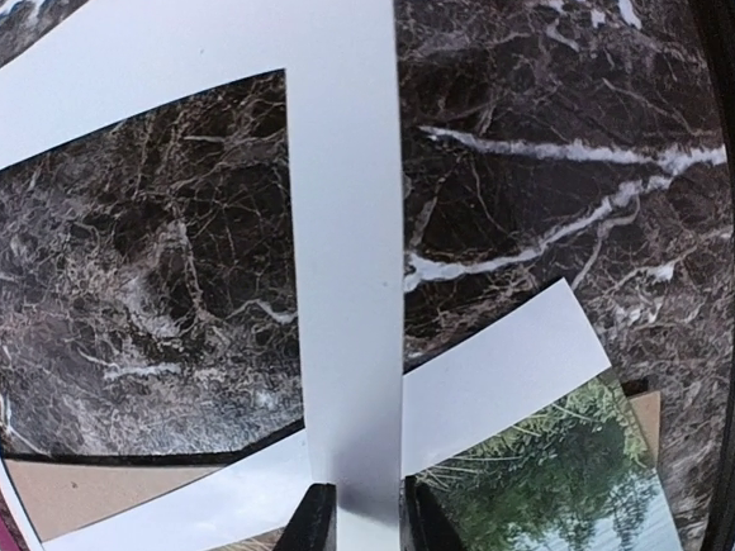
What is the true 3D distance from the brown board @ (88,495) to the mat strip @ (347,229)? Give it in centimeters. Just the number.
21.6
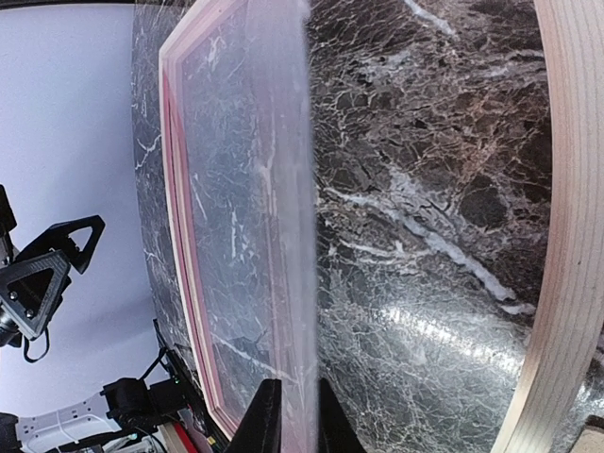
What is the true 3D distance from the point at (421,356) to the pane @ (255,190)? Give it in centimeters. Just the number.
13.5
